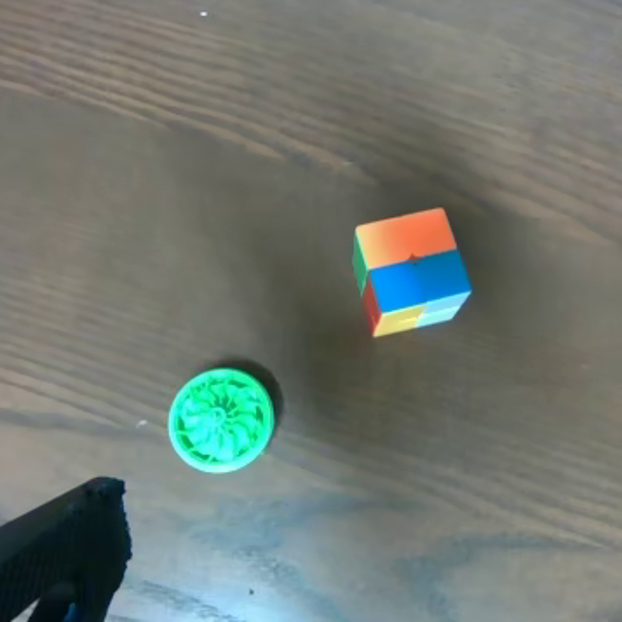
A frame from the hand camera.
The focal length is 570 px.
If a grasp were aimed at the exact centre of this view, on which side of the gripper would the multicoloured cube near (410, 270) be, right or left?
Right.

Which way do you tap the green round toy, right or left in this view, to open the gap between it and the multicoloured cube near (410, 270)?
Left.

